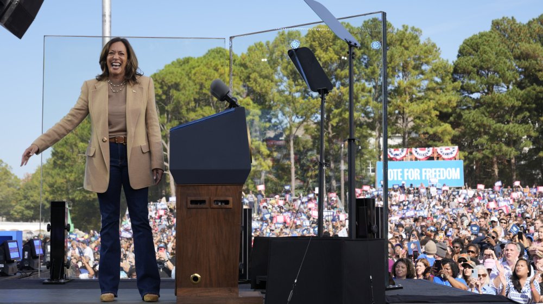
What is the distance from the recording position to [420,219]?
13.2 metres

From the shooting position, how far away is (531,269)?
681 cm

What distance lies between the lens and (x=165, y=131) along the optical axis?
4.99 meters

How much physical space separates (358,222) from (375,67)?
1391 millimetres

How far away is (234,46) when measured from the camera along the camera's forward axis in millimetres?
4977

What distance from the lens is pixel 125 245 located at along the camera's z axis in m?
4.84

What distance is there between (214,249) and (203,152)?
41cm

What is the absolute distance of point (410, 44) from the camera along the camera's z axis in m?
26.4

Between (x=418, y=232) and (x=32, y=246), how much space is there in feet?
24.2

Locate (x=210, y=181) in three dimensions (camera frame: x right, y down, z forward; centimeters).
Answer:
(-26, 12, 254)

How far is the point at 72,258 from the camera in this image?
15.2ft

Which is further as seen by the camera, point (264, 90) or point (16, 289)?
point (264, 90)

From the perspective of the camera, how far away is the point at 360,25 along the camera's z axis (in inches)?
179

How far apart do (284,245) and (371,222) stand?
142cm

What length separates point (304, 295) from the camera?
2.42 metres

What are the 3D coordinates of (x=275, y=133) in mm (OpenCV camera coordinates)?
(34, -151, 5055)

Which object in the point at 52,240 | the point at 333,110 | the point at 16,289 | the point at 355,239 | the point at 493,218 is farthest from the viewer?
the point at 493,218

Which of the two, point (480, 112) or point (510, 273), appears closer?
point (510, 273)

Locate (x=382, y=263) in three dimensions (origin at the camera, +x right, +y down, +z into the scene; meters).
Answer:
(0.47, 0.47, 2.60)

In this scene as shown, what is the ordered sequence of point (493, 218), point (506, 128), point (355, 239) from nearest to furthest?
1. point (355, 239)
2. point (493, 218)
3. point (506, 128)

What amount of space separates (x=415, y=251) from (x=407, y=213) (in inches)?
283

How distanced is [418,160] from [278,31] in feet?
68.9

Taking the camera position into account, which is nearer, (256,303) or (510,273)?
(256,303)
